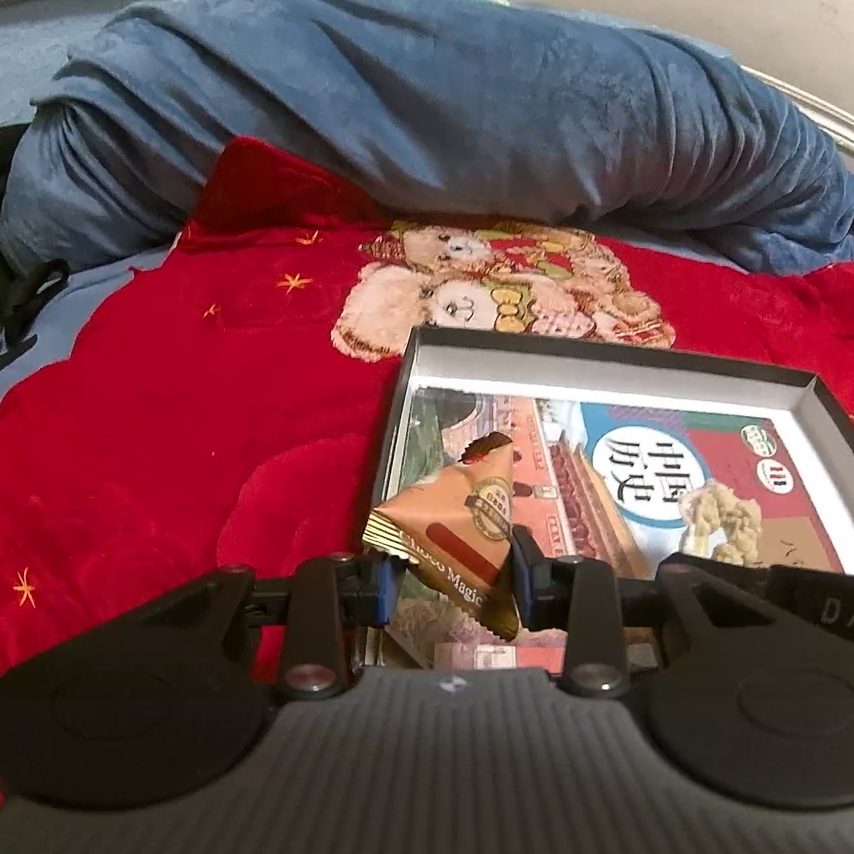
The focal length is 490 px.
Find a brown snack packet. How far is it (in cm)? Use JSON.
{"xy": [451, 523], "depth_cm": 13.0}
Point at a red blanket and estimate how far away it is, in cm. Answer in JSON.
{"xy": [210, 422], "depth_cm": 26.5}
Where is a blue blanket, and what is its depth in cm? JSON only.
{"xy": [454, 108], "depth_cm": 42.6}
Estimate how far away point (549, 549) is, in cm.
22.9
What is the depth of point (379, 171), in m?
0.466
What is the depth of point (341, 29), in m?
0.381
